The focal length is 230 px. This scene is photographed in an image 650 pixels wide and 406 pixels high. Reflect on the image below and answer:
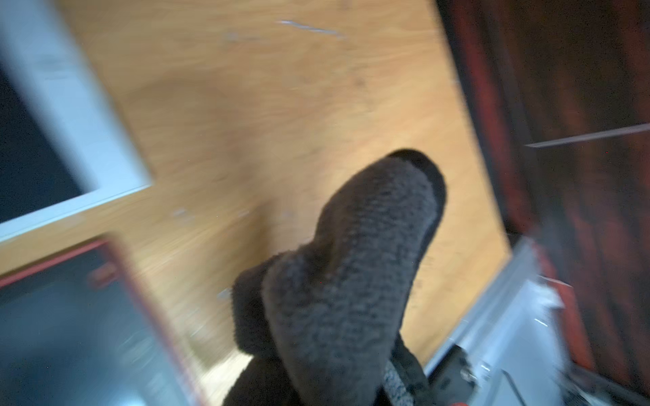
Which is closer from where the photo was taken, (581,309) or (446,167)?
(446,167)

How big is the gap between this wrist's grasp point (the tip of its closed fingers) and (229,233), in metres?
0.12

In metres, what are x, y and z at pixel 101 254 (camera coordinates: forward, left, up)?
(0.148, 0.147, -0.032)

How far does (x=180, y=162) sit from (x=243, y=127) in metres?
0.05

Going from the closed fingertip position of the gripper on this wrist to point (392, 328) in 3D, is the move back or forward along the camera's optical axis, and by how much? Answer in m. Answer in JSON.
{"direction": "back", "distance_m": 0.040}

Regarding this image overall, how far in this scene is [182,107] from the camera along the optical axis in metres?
0.17

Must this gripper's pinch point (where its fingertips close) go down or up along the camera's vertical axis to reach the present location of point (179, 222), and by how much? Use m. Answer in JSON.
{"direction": "up", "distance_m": 0.037}

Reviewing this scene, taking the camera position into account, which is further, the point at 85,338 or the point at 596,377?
the point at 596,377

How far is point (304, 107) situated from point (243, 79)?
0.06 m

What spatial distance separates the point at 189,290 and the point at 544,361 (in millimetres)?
537

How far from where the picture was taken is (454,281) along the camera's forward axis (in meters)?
0.30

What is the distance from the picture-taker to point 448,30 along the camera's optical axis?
31.4cm

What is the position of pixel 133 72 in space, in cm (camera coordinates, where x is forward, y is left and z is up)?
(15.6, 13.3, 8.3)

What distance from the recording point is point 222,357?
0.18 metres

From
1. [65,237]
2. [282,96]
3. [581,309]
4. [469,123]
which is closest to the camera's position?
[65,237]

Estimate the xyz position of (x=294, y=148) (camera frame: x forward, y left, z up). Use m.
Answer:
(0.207, 0.029, 0.045)

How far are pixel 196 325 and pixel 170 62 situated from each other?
0.600 ft

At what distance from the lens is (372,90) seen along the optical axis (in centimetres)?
24.5

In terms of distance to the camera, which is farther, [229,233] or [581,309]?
[581,309]

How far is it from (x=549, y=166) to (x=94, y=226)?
1.561 ft

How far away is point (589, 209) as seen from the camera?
29.1cm

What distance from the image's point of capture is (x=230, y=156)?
18.3 cm

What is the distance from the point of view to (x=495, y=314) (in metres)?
0.33

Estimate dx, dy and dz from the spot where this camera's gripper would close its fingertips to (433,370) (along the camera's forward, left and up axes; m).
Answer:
(0.188, -0.132, -0.145)

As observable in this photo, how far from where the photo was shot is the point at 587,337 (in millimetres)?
379

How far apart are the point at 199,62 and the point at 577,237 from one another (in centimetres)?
49.0

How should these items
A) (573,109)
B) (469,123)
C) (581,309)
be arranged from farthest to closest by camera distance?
(581,309), (469,123), (573,109)
